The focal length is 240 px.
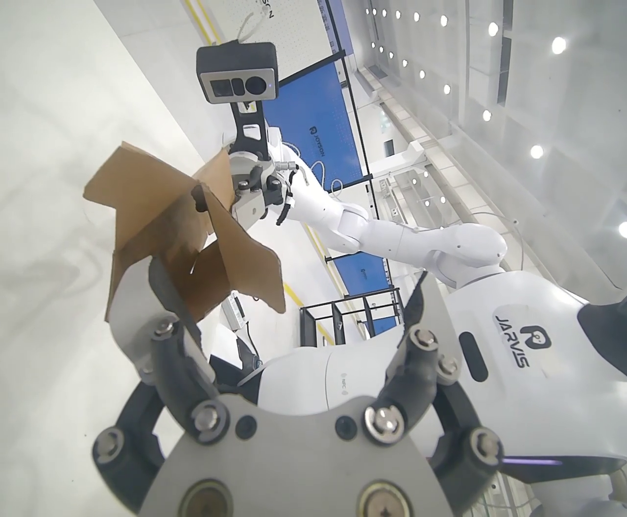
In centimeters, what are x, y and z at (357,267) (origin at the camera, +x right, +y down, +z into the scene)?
(97.0, 7.9, 395.6)

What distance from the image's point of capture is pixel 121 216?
0.105 m

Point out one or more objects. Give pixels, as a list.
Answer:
- carton [161, 229]

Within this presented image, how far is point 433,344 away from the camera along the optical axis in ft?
0.250

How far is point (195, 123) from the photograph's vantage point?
5.675ft

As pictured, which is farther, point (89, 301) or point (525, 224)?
point (525, 224)

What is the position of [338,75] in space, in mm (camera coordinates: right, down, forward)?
(402, -1955, 2363)

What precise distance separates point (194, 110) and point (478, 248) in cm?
208.3

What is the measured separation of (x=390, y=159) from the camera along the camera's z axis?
5.372 metres

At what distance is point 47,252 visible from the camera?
249 mm

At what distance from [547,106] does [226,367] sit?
15.379ft

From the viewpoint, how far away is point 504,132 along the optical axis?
11.732 ft

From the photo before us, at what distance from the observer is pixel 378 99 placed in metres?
5.629

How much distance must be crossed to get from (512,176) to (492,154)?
1.975 feet

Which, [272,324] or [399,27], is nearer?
[272,324]

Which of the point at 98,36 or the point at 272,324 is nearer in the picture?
the point at 98,36

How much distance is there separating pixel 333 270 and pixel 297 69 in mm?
2837

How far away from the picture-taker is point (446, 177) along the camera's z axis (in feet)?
15.491
